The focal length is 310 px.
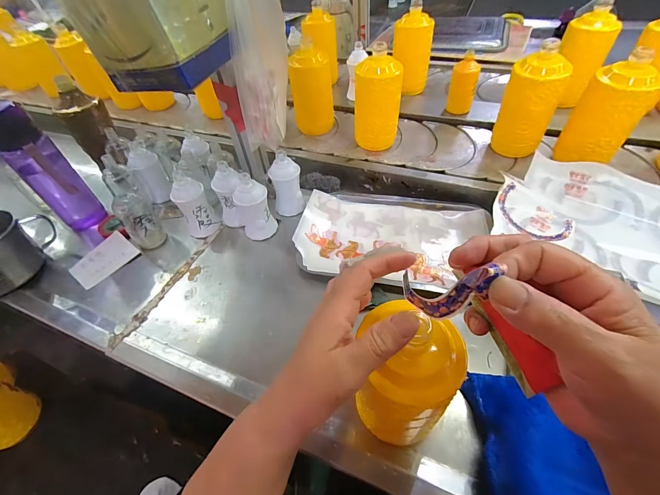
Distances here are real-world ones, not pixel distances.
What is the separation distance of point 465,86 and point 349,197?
360mm

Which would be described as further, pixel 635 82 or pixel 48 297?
pixel 48 297

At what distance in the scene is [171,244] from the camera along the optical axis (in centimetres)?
60.0

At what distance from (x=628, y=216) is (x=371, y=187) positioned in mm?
405

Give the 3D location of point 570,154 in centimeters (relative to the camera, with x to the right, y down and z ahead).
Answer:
(43.2, -16.7, 56.9)

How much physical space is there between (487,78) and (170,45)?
2.707 feet

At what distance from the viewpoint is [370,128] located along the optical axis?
2.093 ft

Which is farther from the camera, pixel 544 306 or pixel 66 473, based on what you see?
pixel 66 473

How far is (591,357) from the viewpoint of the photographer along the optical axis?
143 mm

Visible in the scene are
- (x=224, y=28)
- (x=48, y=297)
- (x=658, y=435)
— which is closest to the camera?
(x=658, y=435)

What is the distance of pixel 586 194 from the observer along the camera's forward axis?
0.499 m

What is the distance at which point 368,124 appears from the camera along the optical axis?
0.636 metres

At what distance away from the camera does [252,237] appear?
560mm

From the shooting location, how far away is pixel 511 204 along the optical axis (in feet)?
1.575

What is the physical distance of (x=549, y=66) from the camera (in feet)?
1.692

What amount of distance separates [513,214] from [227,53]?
455mm

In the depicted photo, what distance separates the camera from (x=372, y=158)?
0.644m

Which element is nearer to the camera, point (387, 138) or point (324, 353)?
point (324, 353)

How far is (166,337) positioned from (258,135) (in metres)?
0.317

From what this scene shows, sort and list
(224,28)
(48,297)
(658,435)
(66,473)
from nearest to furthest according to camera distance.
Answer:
(658,435)
(224,28)
(66,473)
(48,297)

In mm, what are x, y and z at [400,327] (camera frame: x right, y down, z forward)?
(45, 52, 202)

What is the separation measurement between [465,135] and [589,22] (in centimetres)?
30.7

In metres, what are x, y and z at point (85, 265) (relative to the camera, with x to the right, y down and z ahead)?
(-0.414, 0.031, 0.524)
